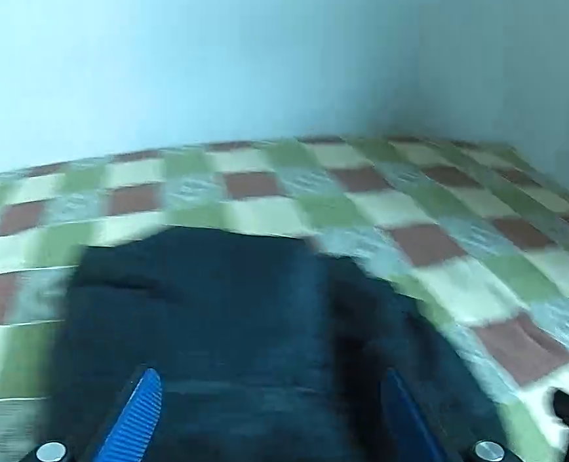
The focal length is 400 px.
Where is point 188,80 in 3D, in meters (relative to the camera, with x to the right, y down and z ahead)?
(-0.194, -0.311, 0.776)

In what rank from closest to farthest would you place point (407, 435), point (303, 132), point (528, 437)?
1. point (407, 435)
2. point (528, 437)
3. point (303, 132)

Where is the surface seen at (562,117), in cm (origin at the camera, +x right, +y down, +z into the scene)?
(67.3, -29.4, 79.0)

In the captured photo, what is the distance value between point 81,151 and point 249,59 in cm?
40.2

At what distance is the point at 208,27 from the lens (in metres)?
0.737

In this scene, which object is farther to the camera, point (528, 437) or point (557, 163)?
point (557, 163)

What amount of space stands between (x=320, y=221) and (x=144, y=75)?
19.24 inches

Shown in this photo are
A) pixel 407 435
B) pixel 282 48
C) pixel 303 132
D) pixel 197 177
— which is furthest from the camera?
pixel 303 132

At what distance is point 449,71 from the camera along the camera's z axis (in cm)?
89.6

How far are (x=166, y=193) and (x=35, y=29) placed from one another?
48.1 centimetres

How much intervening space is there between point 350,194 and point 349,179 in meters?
0.057

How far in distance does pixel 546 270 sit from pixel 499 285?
104 mm

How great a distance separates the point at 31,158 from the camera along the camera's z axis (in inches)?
29.46

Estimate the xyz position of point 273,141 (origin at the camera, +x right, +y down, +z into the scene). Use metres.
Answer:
(-0.023, -0.188, 0.832)

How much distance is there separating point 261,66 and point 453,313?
62.9cm

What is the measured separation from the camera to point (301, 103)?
33.60 inches

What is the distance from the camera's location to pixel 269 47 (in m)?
0.785

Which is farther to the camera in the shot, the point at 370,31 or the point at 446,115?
the point at 446,115

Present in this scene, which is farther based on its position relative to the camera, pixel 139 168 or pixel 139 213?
pixel 139 168

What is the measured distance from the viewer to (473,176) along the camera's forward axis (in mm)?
752

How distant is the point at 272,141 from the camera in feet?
2.731

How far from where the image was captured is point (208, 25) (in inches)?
28.90

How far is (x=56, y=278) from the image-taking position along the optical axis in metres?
0.430
